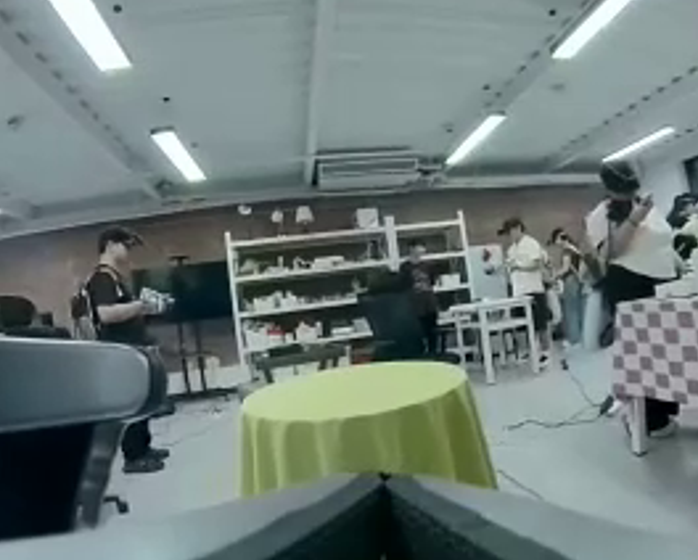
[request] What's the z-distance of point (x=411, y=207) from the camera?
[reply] 5.16 m
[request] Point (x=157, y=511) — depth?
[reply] 1.86 m
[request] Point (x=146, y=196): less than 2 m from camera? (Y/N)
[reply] N
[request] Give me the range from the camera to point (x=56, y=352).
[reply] 0.12 m
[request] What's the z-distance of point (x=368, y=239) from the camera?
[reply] 5.16 m
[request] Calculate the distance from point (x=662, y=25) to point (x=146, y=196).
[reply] 6.10 m
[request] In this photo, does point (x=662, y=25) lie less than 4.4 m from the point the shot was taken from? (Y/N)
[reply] Y
